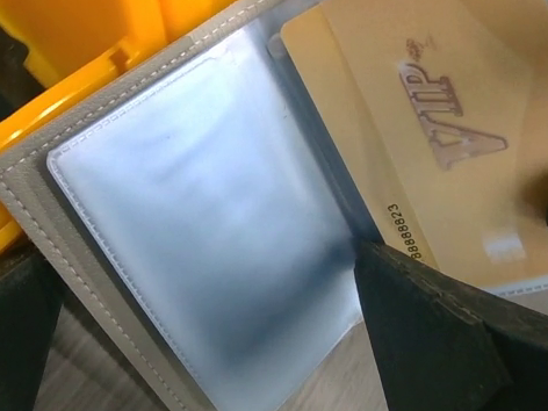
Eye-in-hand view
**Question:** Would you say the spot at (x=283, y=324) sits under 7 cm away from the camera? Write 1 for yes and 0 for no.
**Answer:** 0

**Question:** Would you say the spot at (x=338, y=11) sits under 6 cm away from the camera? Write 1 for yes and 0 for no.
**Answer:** 0

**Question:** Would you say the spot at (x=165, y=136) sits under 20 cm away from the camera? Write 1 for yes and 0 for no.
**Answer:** 1

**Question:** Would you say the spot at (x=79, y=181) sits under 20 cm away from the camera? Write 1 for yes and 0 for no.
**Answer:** 1

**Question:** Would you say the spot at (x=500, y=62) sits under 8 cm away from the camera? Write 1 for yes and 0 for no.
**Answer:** 0

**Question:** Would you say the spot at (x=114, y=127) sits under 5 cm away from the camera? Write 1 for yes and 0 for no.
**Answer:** 0

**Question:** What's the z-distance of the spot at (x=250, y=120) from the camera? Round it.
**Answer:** About 12 cm

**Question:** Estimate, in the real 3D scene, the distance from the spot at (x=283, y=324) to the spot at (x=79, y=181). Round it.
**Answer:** About 7 cm

